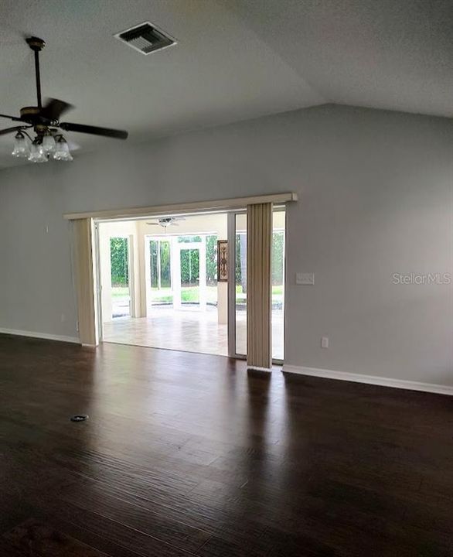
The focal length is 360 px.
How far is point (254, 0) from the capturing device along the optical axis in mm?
2311

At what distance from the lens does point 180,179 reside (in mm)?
5422

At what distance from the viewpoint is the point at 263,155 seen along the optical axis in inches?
188

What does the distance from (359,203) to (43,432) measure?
4.04 meters

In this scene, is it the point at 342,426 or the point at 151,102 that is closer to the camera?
the point at 342,426

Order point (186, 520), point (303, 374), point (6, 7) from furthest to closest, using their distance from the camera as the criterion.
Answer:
point (303, 374), point (6, 7), point (186, 520)

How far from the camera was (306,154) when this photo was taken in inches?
178

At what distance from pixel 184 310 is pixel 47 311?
4.07 metres

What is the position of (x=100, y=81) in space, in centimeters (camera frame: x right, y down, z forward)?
(-126, -196, 359)

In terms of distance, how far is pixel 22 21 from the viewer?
2584 mm

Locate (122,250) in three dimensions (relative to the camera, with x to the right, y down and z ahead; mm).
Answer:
(-2736, -742, 9477)

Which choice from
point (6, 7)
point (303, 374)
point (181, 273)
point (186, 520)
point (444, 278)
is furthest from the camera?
point (181, 273)

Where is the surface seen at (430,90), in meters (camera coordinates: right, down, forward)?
(1.76, -1.62, 3.10)

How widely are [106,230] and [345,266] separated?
615cm

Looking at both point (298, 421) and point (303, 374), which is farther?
point (303, 374)

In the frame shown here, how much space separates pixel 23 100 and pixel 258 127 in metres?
2.79

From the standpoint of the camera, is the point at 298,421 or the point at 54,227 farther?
the point at 54,227

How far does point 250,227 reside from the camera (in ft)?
15.9

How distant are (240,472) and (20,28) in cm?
359

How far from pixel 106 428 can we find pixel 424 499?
250 cm

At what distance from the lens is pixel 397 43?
7.91 ft

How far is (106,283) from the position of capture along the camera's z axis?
870 cm

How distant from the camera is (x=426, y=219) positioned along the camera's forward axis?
394 centimetres
